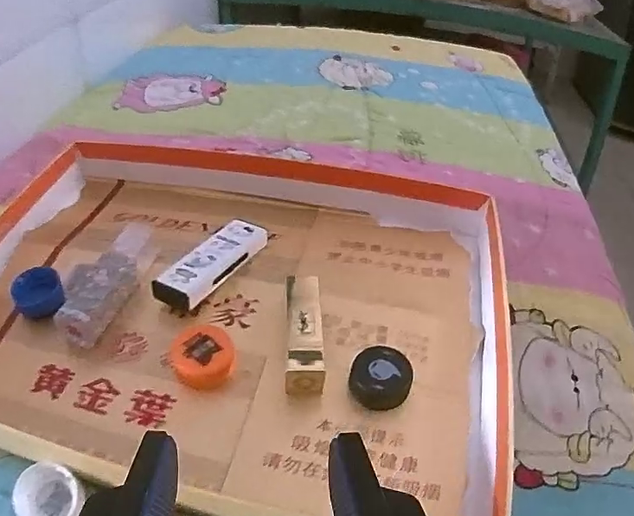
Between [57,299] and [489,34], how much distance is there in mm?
1684

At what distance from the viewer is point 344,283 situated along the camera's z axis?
0.302 metres

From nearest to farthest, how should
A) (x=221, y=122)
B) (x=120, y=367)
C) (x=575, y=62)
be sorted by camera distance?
(x=120, y=367)
(x=221, y=122)
(x=575, y=62)

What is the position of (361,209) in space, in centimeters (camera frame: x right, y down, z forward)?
(3.0, -3.3, 35.5)

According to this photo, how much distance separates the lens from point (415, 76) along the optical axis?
1.916ft

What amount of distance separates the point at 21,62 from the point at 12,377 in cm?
34.0

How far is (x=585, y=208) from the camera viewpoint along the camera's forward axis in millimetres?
399

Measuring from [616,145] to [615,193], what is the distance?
406 mm

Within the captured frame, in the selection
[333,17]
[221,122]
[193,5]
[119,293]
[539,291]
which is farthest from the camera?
[333,17]

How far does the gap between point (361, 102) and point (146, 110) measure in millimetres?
208

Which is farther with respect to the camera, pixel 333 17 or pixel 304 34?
pixel 333 17

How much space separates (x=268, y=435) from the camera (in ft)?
0.746

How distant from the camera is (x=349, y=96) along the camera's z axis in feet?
1.714

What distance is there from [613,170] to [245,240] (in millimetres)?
1702

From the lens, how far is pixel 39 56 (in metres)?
0.457

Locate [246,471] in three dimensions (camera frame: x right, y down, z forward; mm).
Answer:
(-29, 90, 212)

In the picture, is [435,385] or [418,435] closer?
[418,435]

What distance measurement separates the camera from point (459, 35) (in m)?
1.418

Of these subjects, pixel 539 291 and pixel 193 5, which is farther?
pixel 193 5

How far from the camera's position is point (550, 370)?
268mm

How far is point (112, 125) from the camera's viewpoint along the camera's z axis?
0.457 m

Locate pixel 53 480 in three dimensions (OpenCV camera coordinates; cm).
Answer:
(-10.8, 9.1, 18.7)

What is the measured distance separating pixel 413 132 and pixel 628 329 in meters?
0.255
